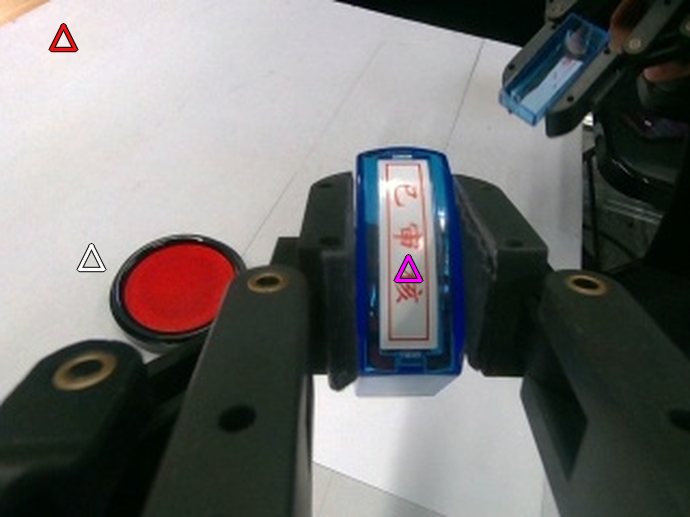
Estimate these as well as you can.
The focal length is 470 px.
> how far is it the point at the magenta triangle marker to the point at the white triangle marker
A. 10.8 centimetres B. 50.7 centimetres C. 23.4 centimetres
C. 23.4 centimetres
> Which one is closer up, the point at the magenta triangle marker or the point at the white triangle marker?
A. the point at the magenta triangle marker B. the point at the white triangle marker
A. the point at the magenta triangle marker
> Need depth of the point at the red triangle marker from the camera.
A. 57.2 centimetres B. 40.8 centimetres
B. 40.8 centimetres
